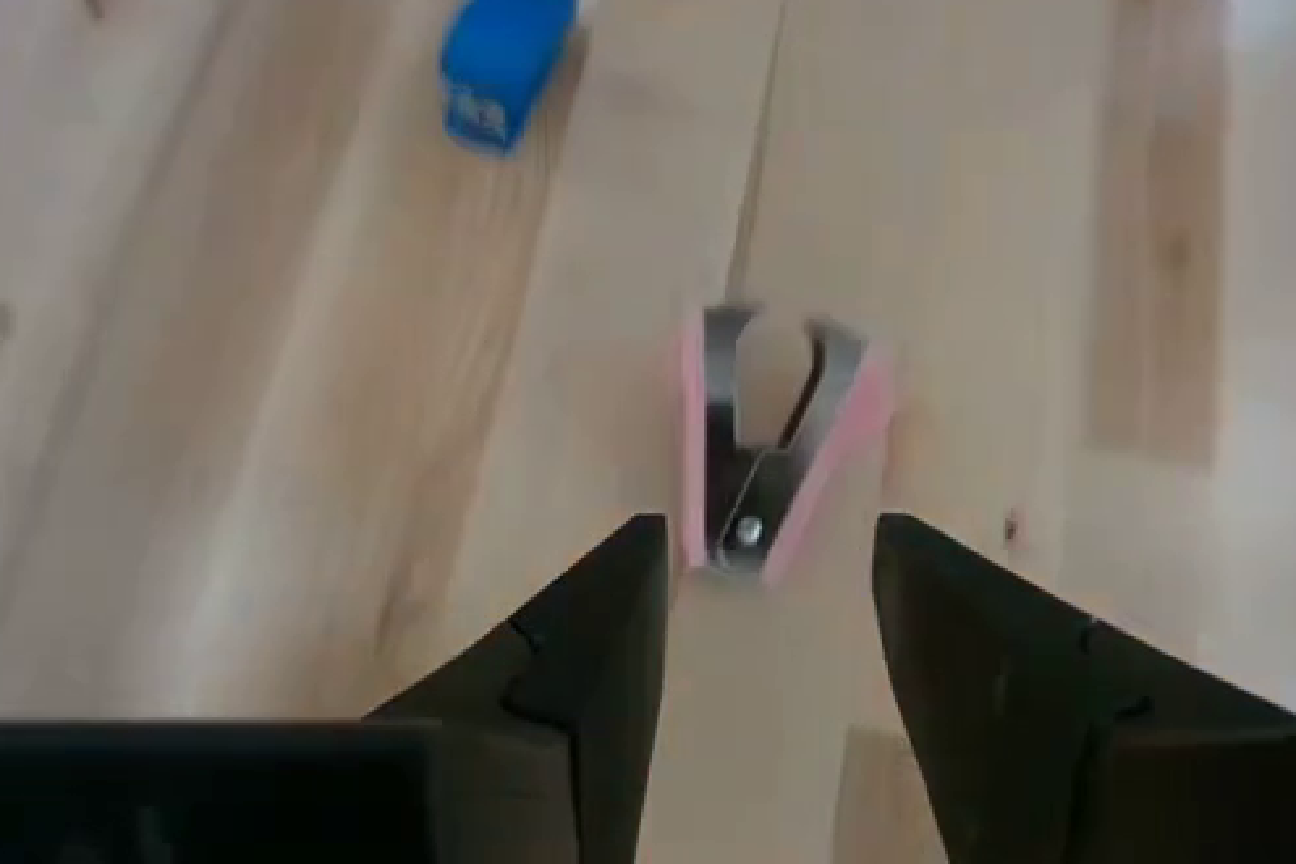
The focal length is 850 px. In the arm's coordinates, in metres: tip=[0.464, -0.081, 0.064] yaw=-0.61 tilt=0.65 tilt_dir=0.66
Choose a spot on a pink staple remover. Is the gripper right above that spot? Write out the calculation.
Pink staple remover: pixel (750, 483)
Where the gripper would land: (675, 582)
Gap right in the picture: about 0.013 m
Gap up in the picture: about 0.019 m
Picture right, in the arm's axes = (cos(yaw), sin(yaw)) = (cos(-0.61), sin(-0.61)) = (0.820, -0.573)
Picture up, in the arm's axes = (-sin(yaw), cos(yaw)) = (0.573, 0.820)
Move = gap right * picture right + gap up * picture up = 0.013 * (0.820, -0.573) + 0.019 * (0.573, 0.820) = (0.022, 0.008) m
New position = tip + move = (0.464, -0.081) + (0.022, 0.008) = (0.486, -0.073) m
Length of the move = sqrt(0.022^2 + 0.008^2) = 0.023 m
Lined up (within 0.02 m)? 0.023 >= 0.02, so no
